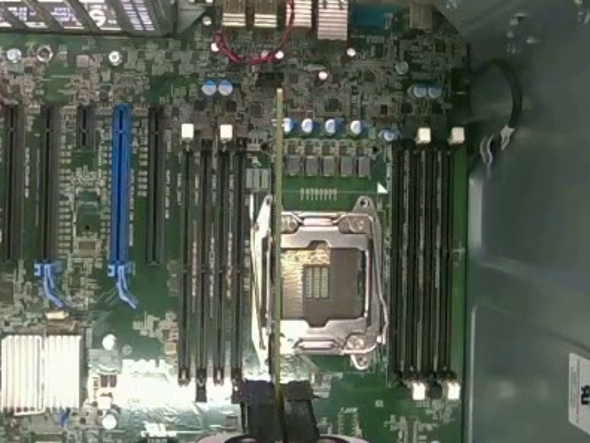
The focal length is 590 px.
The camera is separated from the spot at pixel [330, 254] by thirty-five centimetres.
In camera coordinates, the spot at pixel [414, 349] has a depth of thirty-six centimetres.
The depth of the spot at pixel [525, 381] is thirty centimetres.
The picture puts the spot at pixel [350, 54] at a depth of thirty-four centimetres.
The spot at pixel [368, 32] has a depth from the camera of thirty-five centimetres.
